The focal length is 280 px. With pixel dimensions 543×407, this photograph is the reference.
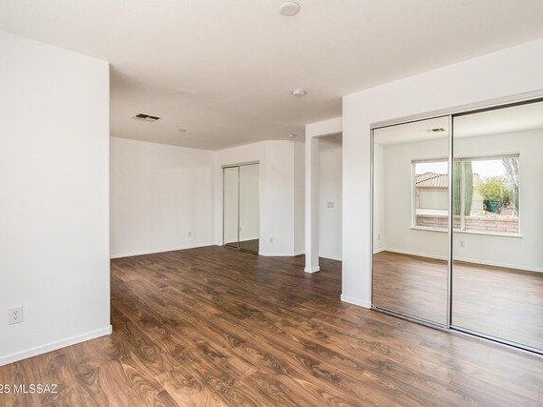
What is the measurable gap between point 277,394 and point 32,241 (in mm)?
2235

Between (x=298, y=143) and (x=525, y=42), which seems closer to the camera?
(x=525, y=42)

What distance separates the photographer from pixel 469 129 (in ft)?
8.59

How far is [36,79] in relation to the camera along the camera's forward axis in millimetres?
2336

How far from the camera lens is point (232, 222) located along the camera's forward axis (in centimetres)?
724

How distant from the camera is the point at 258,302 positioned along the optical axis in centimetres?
349

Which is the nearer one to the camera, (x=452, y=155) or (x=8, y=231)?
(x=8, y=231)

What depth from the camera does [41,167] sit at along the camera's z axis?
2.36m

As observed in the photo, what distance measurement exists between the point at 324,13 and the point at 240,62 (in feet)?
3.16

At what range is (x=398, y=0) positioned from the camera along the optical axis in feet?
5.77

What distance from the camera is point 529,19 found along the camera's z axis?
1.91m

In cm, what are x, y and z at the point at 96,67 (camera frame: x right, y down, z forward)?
(-159, -125, 261)

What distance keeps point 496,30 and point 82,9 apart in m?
2.95

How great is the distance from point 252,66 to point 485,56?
6.84 feet

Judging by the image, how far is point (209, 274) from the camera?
4.73 m

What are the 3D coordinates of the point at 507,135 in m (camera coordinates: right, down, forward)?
(2.14, -0.61, 2.46)

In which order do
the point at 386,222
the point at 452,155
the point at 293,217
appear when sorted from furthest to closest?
the point at 293,217 > the point at 386,222 > the point at 452,155

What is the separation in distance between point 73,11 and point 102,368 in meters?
2.56

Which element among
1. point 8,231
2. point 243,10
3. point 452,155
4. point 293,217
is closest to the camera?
point 243,10

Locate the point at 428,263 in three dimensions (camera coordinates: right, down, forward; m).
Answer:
(1.76, 0.67, 3.05)

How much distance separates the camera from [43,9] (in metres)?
1.92

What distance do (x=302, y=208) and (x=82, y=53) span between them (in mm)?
4685
